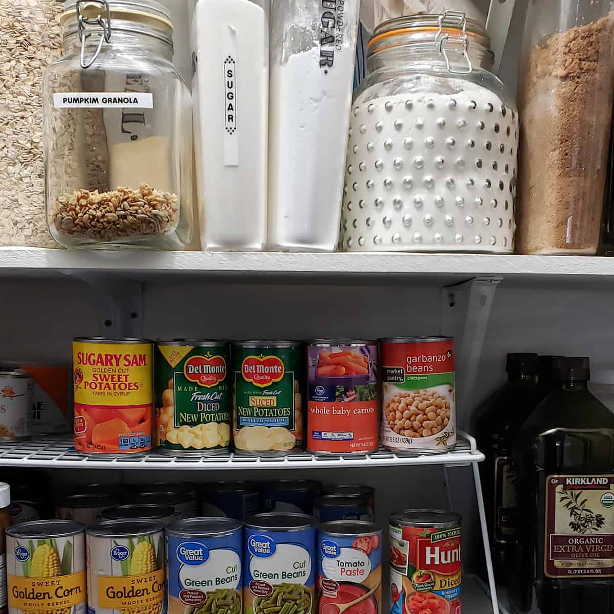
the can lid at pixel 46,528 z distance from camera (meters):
0.977
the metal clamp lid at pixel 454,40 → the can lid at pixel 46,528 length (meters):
0.614
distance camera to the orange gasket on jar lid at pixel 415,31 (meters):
0.993
